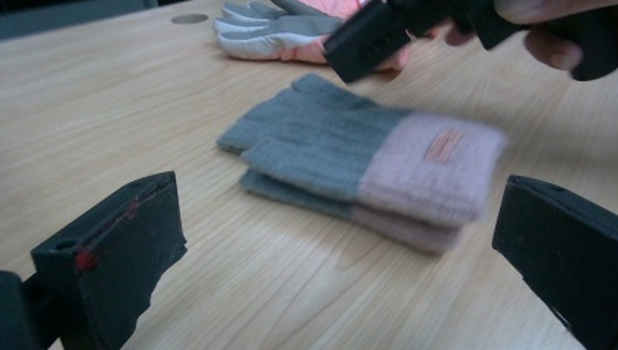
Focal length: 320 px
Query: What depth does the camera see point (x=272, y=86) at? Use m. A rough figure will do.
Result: 0.29m
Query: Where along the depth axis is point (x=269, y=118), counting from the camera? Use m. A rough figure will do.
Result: 0.21m
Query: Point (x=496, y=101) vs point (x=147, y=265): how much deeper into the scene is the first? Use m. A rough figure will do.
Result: 0.20m
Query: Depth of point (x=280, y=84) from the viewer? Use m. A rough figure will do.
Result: 0.29m
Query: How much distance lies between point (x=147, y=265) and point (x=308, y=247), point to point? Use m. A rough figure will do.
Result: 0.09m
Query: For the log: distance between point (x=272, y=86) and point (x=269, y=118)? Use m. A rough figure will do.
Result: 0.08m
